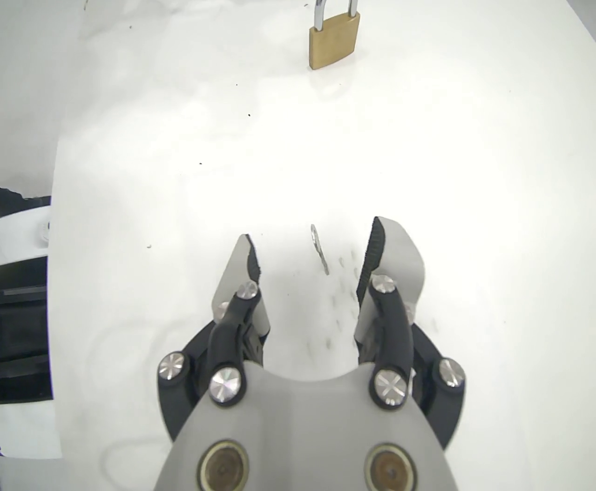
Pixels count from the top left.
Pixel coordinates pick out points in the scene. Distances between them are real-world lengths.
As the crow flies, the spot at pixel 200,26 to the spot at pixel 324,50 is 139 millimetres.
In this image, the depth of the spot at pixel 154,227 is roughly 165 millimetres.
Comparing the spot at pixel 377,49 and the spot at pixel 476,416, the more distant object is the spot at pixel 377,49.
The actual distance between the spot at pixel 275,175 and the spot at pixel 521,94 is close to 235 millimetres.
